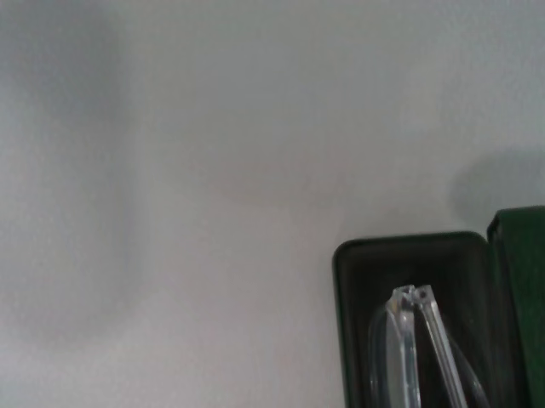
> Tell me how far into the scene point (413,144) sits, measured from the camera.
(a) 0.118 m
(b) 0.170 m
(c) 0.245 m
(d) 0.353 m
c
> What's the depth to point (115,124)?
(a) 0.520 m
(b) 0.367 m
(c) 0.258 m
c
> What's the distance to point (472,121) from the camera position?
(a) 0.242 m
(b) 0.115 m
a
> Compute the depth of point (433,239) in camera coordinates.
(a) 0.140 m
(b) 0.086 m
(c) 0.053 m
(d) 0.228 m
d
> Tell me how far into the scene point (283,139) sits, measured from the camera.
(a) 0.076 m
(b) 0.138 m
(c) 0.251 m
c
